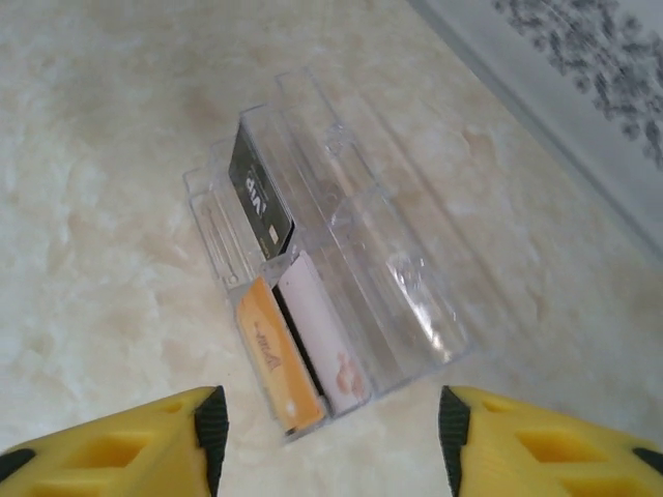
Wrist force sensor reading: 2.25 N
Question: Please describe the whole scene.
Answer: A clear plastic holder with stepped compartments sits on a beige, marbled surface, with a few cards in some of its slots. A pale strip with a grey floral pattern crosses the top right corner. Two yellow and black gripper fingers show at the bottom of the picture.

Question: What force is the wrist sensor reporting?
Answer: 2.25 N

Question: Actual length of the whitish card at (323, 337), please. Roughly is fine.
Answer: I'd say 8 cm.

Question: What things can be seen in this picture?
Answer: A clear plastic holder, some cards, a patterned strip and gripper fingers

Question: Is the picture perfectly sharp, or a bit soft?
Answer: A bit soft

